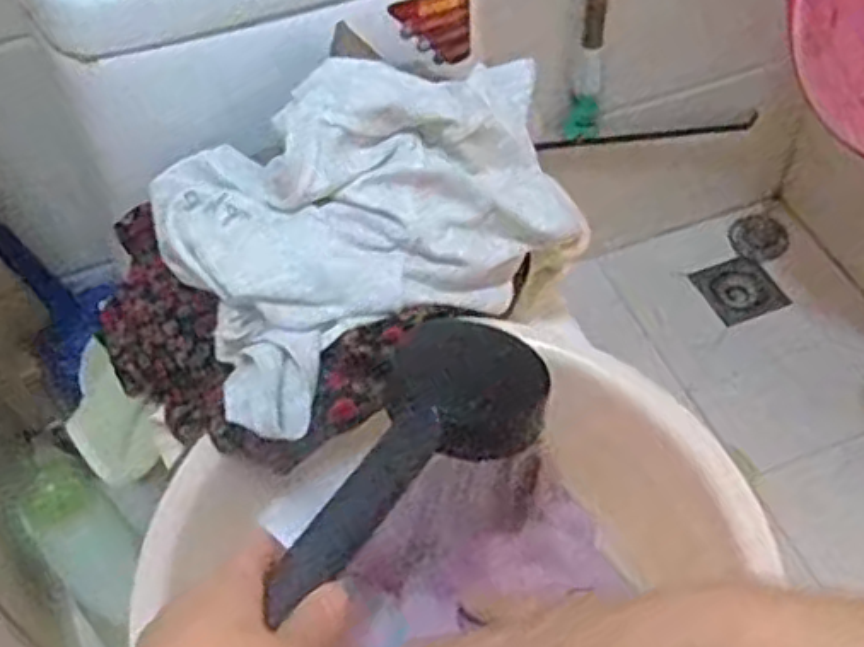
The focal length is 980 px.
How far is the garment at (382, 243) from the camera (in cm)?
63.7
